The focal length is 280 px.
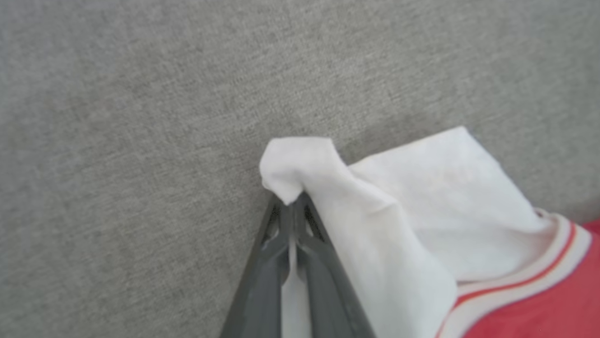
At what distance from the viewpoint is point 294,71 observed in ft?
0.365

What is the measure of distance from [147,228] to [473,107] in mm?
148

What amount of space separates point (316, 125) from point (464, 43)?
0.077 metres

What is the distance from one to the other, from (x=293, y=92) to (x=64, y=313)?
13.1 centimetres

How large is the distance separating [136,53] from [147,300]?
0.100 metres

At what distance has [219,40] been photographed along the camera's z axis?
4.20 inches

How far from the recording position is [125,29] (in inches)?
4.02

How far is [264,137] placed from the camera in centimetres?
11.1

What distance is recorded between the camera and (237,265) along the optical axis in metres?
0.114

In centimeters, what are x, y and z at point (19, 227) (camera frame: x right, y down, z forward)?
(-11.1, 2.3, 10.3)

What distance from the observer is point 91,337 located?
0.363 ft

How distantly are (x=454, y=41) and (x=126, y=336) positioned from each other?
0.189 metres

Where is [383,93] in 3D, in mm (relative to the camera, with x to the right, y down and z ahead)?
(36, -32, 117)

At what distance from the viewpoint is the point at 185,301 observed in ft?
0.373

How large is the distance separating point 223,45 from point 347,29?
0.168 ft

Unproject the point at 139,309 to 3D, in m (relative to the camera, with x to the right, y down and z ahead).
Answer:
(-0.066, 0.058, 0.112)

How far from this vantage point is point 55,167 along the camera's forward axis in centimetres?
10.3

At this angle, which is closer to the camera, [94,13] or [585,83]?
[94,13]

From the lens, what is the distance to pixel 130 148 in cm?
10.6
